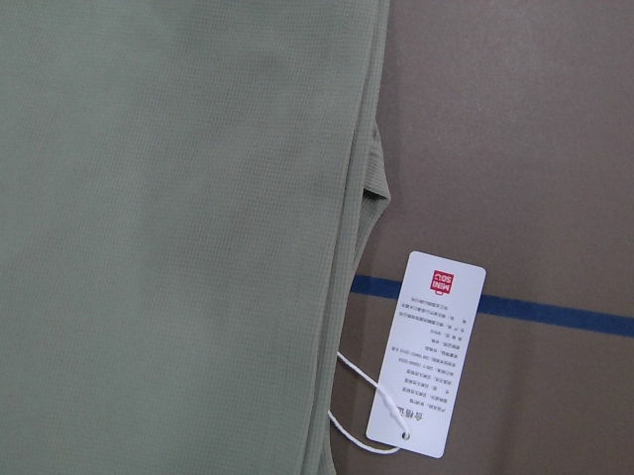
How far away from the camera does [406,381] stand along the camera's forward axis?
0.778 ft

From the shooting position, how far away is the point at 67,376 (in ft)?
0.794

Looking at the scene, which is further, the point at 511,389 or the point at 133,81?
the point at 133,81

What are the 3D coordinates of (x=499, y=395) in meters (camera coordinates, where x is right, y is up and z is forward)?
(0.093, -0.081, 0.234)

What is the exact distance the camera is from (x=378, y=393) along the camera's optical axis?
0.237 m

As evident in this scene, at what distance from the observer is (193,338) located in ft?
0.782

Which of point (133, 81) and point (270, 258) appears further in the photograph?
point (133, 81)

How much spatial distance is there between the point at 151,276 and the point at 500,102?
0.211 m

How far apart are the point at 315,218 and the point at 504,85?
0.420 ft

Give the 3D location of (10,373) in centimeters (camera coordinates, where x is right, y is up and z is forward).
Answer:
(-16.4, -7.3, 24.3)

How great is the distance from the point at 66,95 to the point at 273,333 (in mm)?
180

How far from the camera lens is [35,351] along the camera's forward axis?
0.801ft

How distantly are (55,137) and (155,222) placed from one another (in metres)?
0.078

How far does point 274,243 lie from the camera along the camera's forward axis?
23.9 centimetres

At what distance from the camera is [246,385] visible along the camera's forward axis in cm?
23.2

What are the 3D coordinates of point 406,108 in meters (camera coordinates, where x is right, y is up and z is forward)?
(0.049, 0.071, 0.254)

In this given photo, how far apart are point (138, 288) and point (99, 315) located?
0.025m

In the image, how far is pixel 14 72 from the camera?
26.8 cm

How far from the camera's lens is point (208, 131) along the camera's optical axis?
25.0cm

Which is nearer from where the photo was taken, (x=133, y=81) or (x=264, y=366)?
(x=264, y=366)

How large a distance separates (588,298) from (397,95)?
0.147 m
